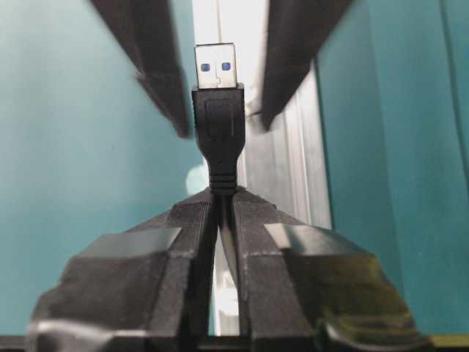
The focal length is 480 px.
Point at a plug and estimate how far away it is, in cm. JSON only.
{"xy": [218, 95], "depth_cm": 14.5}
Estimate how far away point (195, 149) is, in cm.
26.1
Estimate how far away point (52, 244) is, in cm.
24.9
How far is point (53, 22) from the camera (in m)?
0.265
